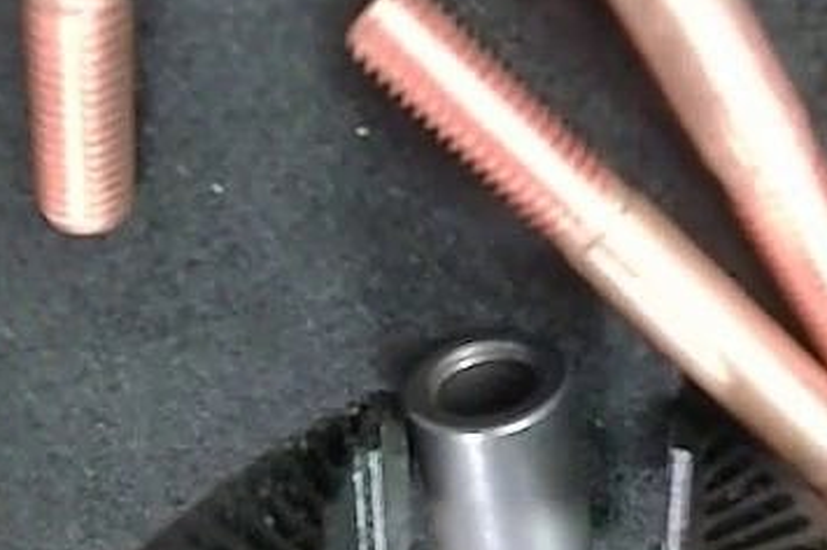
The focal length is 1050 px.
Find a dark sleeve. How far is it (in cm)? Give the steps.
Position in the image: (509, 520)
Edge pixels: (429, 514), (585, 478)
Size in the image = √((585 − 429)² + (514 − 478)²) = 160 px
Actual size ≈ 1.9 cm
Distance = focal length × actual size / size in the image = 1050 × 1.9 / 160 = 12.5 cm
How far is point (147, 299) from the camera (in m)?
0.139
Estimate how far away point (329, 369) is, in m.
0.140
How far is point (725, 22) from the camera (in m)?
0.100
